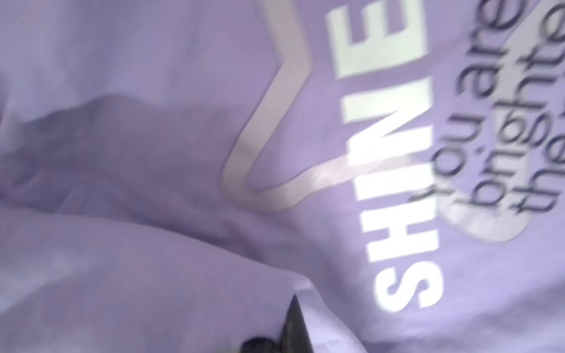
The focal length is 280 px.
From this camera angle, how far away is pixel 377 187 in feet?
0.419

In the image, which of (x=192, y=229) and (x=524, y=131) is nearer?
(x=524, y=131)

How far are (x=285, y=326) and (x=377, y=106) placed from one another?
3.19 inches

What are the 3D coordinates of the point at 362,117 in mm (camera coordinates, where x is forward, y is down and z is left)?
(114, -23, -33)

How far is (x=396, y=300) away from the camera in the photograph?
157 mm

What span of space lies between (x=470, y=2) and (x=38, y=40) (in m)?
0.165

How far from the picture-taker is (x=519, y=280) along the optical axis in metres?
0.144

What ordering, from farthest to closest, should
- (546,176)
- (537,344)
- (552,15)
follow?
(537,344), (546,176), (552,15)

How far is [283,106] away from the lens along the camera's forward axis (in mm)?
114

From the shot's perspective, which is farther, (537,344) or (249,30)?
(537,344)

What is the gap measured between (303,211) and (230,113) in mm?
55

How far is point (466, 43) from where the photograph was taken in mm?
99

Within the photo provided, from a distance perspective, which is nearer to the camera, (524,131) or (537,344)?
(524,131)

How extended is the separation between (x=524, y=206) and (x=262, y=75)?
12.6cm

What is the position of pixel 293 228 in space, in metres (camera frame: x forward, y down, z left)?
(0.141, 0.023, -0.005)

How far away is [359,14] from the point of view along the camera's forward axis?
0.097 m

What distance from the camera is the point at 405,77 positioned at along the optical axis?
105 mm

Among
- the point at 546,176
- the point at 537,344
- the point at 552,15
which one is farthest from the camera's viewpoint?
the point at 537,344

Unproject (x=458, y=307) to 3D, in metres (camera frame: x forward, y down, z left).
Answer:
(0.155, 0.064, -0.093)

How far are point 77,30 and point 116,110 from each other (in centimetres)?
3.2

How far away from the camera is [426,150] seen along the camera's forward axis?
11.8 centimetres

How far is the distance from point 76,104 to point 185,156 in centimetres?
5.1

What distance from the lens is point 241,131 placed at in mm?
121
